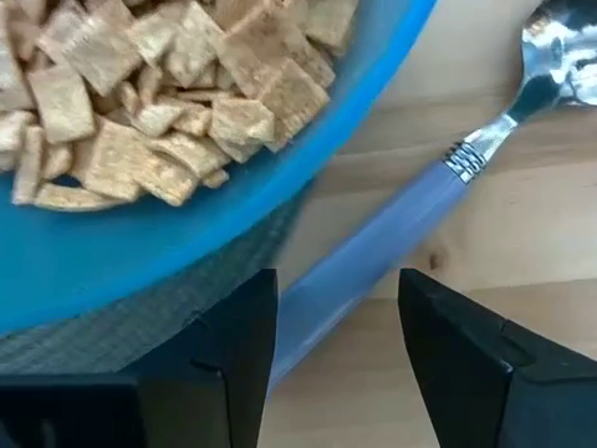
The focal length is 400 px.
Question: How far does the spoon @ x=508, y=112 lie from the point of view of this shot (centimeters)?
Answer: Looks like 11.7 centimeters.

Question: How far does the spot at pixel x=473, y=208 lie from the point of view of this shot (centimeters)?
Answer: Looks like 12.2 centimeters.

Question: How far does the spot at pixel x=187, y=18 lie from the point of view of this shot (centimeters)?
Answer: Looks like 9.9 centimeters.

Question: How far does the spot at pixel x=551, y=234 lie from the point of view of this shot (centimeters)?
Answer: Looks like 11.8 centimeters.

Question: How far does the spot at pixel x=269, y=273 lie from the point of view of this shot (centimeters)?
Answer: Looks like 10.2 centimeters.

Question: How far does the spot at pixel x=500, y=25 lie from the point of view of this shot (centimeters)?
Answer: Looks like 11.9 centimeters.

